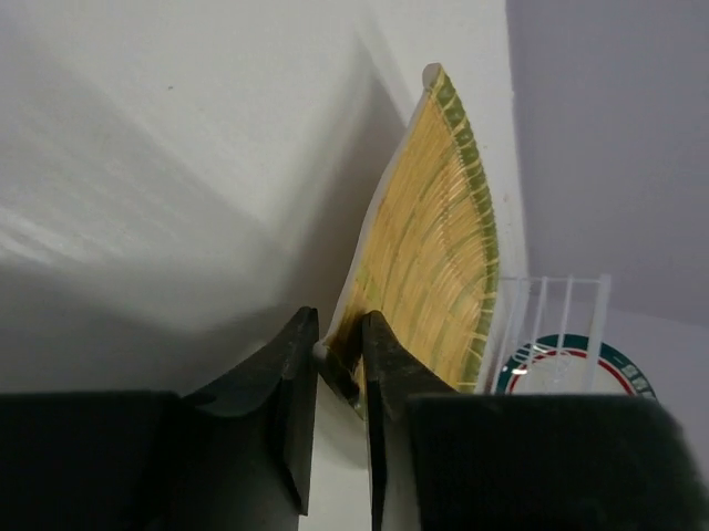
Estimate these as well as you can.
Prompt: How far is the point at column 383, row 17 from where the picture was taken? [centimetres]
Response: 17.6 cm

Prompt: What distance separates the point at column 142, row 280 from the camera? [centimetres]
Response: 9.8 cm

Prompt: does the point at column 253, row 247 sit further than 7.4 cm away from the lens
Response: yes

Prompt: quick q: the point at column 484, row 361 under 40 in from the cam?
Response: yes

